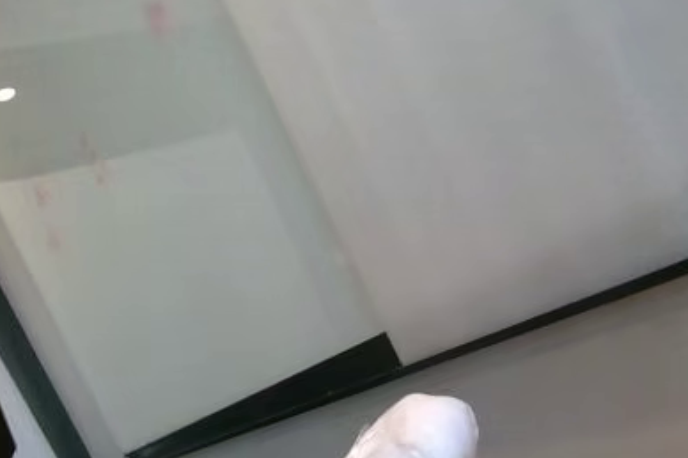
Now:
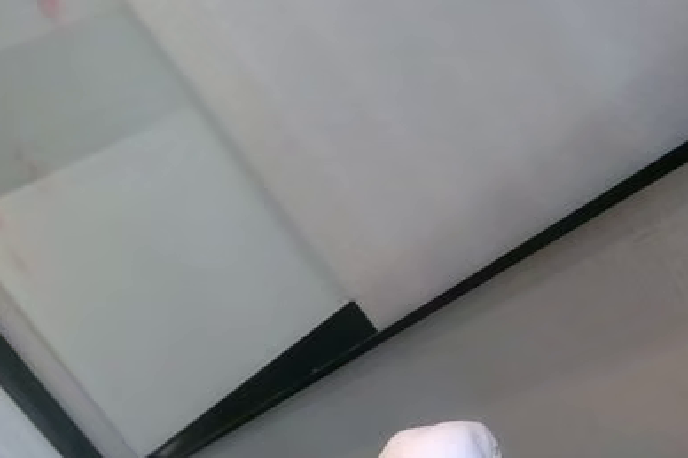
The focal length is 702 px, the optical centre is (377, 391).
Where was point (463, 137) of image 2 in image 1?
[523, 204]
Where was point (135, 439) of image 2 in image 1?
[122, 433]
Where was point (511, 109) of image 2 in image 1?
[572, 188]
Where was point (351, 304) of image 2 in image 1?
[383, 335]
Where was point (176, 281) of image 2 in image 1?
[209, 286]
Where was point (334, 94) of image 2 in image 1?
[411, 145]
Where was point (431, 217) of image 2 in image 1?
[478, 269]
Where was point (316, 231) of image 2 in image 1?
[364, 263]
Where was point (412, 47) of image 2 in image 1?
[494, 118]
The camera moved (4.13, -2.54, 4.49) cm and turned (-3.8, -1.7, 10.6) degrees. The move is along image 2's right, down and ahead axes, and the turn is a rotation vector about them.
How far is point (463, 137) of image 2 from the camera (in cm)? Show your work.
In image 1: (523, 204)
Lens distortion: small
With the camera's turn undone = (523, 204) rotated by (3.8, 1.7, -10.6) degrees = (506, 126)
Shift in x = 506 - 463 = 43 px
Pixels from centre = 506 - 377 = 129 px
Depth = (focal length * move right - pixels from centre * move ahead) / shift = (702 * 4.13 - 129 * 4.49) / 43 = (2899.26 - 579.21) / 43 = 2320.05 / 43 = 54.0 cm
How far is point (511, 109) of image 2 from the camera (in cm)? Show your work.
In image 1: (572, 188)
Lens distortion: small
With the camera's turn undone = (572, 188) rotated by (3.8, 1.7, -10.6) degrees = (553, 99)
Shift in x = 553 - 511 = 42 px
Pixels from centre = 553 - 377 = 176 px
Depth = (focal length * move right - pixels from centre * move ahead) / shift = (702 * 4.13 - 176 * 4.49) / 42 = (2899.26 - 790.24) / 42 = 2109.02 / 42 = 50.2 cm
